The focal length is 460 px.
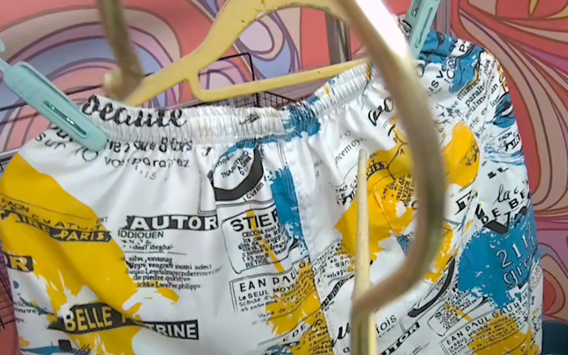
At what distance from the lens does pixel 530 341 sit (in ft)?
1.566

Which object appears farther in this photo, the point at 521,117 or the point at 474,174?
the point at 521,117

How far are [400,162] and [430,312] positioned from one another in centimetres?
17.9

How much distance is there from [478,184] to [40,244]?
0.357 m

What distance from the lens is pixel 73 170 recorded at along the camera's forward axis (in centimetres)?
31.3

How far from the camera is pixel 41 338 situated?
13.05 inches

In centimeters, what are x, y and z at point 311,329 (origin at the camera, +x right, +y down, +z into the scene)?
(2.6, 12.7, 39.9)

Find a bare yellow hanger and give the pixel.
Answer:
(362, 336)

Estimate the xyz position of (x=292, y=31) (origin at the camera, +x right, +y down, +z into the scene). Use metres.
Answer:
(0.020, -0.198, 0.725)

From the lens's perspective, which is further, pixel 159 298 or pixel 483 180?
pixel 483 180

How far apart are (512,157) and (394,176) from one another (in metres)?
0.138

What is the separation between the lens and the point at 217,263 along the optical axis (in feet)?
1.121

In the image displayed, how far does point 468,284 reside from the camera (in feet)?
1.539

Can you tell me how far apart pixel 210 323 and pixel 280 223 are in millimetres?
88

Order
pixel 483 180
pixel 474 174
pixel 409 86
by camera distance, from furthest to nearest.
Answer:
pixel 483 180, pixel 474 174, pixel 409 86

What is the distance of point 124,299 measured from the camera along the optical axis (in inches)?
12.89

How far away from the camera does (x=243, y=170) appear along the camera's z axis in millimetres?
345

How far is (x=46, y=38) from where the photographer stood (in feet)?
1.841
